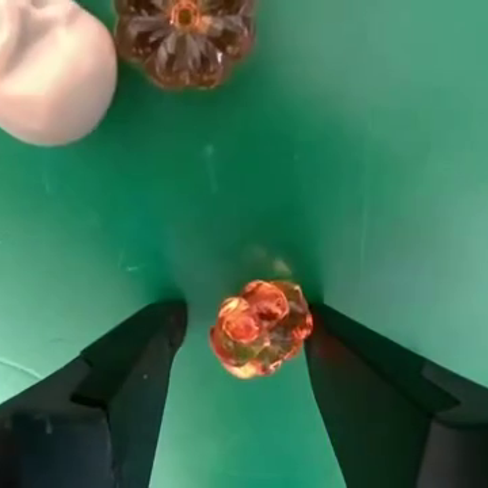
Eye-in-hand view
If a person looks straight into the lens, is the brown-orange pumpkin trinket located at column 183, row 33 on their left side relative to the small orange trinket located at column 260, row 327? no
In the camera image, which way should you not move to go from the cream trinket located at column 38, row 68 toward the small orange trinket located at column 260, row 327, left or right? left
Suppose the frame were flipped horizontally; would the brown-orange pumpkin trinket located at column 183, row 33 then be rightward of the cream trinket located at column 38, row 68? no
